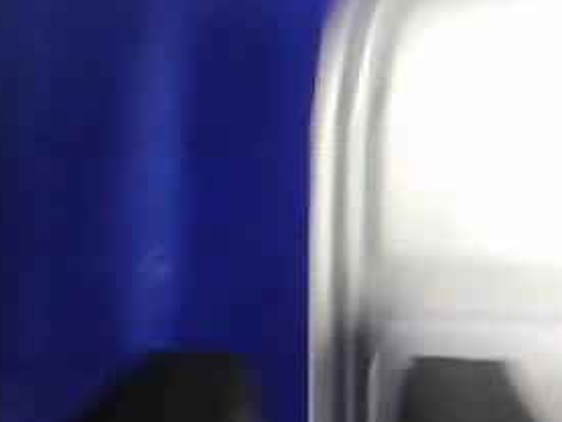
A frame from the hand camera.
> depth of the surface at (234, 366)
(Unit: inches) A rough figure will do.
about 4 inches
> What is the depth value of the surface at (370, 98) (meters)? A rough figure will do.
about 0.17 meters
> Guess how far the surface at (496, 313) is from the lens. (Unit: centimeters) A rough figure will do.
about 16 centimeters
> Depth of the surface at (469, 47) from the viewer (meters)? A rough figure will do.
about 0.16 meters
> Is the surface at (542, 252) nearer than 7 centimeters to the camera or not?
nope
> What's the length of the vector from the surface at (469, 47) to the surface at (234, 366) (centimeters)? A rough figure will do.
about 8 centimeters
